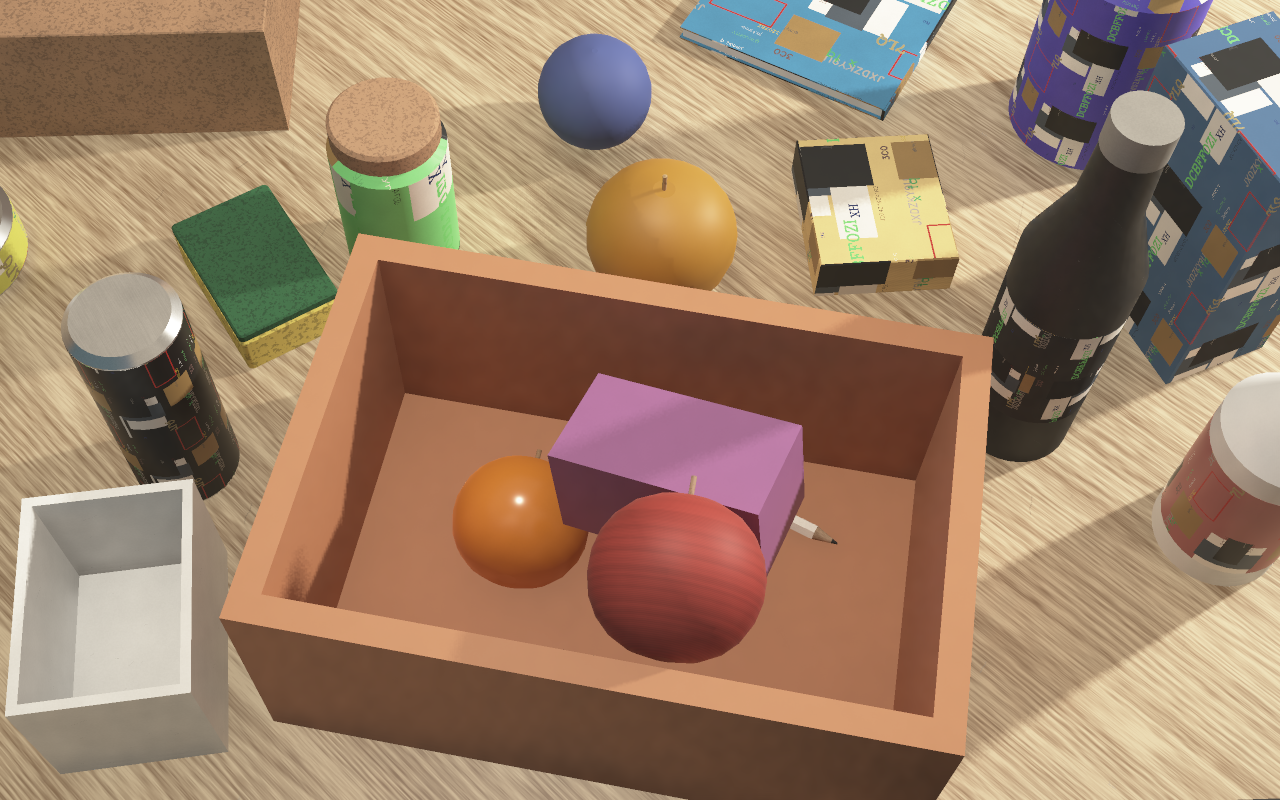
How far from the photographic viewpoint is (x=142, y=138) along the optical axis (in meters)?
0.886

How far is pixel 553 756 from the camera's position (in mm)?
667

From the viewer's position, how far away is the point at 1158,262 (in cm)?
78.0

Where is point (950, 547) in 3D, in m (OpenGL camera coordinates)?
(0.130, -0.062, -0.622)

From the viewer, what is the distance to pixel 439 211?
790 millimetres

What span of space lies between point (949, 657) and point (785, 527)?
0.104 metres

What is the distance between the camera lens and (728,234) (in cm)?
78.9

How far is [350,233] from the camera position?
802 millimetres

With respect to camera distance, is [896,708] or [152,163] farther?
[152,163]

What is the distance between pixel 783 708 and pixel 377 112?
1.214ft

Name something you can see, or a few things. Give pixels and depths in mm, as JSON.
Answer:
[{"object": "bottle", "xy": [1076, 282], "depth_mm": 660}, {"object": "block", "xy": [673, 447], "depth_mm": 652}]

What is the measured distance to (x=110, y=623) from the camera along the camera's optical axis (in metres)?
0.719

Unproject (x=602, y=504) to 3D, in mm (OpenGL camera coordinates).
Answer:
(-17, -47, -666)

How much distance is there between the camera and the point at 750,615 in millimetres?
596

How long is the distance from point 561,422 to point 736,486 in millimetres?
176

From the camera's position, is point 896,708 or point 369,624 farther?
point 896,708

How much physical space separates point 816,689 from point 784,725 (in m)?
0.132
